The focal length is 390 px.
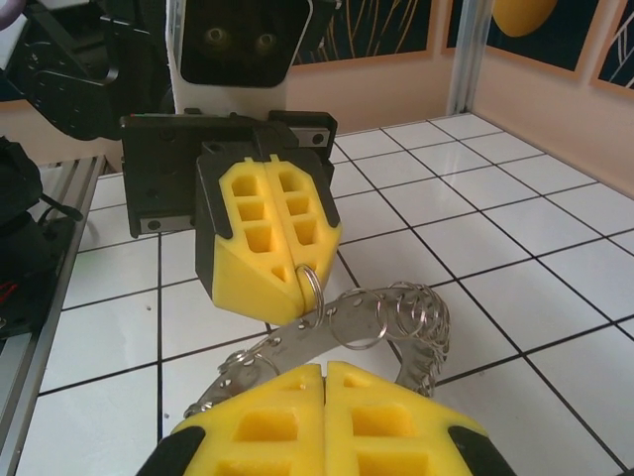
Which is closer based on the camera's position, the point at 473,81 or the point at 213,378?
the point at 213,378

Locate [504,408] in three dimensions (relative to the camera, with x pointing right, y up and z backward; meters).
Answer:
(0.144, -0.127, -0.297)

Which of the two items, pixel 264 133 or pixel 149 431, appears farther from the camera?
pixel 149 431

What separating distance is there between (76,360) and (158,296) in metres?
0.09

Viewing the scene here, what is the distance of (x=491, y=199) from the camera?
1.732ft

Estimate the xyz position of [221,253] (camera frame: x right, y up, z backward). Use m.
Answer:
(-0.033, -0.004, -0.136)

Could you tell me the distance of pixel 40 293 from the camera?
40.7 cm

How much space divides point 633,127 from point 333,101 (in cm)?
47.8

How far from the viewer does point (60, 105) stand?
23.9cm

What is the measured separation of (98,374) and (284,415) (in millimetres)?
334

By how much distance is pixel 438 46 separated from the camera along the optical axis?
2.530ft

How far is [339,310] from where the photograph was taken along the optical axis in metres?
0.14

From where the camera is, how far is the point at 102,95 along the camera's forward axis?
0.23 metres

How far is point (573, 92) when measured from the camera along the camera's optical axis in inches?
23.73

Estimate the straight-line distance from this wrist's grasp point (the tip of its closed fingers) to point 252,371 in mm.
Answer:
45

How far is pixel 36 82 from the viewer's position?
234 millimetres

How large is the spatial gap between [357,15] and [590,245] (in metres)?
0.54

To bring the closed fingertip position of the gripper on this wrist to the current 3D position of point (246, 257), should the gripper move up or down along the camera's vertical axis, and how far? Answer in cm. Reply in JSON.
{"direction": "up", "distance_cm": 2.9}

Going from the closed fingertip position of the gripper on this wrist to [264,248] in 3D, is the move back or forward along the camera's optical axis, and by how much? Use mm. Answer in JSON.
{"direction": "forward", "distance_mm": 53}

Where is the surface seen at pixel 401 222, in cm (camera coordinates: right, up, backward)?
(10.8, 2.5, -49.6)

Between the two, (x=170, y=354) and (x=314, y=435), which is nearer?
(x=314, y=435)

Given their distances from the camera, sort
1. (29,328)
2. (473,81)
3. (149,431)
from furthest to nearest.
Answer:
(473,81) > (29,328) > (149,431)

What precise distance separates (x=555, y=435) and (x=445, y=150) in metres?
0.48

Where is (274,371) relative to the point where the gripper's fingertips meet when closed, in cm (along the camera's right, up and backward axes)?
(-1.6, -0.9, -3.9)

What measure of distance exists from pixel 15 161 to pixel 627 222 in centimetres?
67.7

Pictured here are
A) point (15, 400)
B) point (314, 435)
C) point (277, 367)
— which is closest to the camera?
point (314, 435)

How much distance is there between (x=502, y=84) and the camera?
2.416 ft
